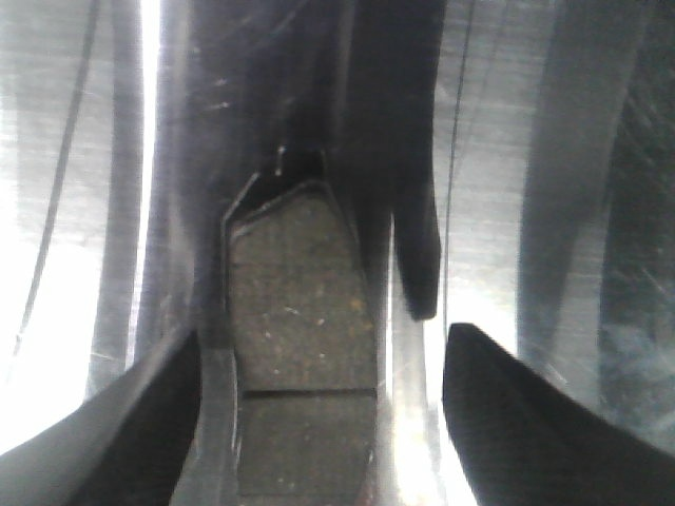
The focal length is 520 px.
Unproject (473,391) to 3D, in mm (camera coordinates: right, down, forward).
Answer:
(29, 32, 102)

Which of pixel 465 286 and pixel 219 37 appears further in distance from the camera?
pixel 465 286

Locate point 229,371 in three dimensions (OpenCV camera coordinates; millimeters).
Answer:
(-26, 38, 139)

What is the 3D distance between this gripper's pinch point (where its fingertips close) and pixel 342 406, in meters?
0.016

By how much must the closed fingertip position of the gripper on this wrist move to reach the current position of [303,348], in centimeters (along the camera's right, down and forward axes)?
(-0.6, -0.2, 0.4)

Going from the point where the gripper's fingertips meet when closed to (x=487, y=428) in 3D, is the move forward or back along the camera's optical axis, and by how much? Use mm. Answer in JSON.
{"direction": "back", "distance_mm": 25}

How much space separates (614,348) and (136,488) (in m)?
0.130

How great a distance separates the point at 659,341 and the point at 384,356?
0.079 metres

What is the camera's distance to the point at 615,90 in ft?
0.420

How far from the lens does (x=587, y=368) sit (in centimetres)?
15.0

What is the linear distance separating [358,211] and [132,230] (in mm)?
55

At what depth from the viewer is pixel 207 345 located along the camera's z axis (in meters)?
0.136

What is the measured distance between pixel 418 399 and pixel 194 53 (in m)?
0.108

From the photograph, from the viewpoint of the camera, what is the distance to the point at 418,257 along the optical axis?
136 millimetres

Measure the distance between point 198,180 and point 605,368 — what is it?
0.124m

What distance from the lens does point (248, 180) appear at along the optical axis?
12.6cm

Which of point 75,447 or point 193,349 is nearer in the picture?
point 75,447

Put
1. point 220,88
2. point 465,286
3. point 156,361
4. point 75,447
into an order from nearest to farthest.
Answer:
point 75,447 < point 156,361 < point 220,88 < point 465,286

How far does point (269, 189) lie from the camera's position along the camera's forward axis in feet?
0.414

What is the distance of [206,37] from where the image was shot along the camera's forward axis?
0.380 feet

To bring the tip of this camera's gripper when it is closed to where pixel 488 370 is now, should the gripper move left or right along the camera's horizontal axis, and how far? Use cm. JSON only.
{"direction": "right", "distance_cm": 3.0}

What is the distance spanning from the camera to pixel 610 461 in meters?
0.068

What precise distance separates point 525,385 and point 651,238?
77 mm

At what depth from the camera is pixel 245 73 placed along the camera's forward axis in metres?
0.119

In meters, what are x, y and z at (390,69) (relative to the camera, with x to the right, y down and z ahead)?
(0.015, -0.037, 0.121)

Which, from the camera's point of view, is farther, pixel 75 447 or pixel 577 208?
pixel 577 208

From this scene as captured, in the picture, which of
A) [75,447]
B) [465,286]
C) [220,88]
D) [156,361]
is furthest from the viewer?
[465,286]
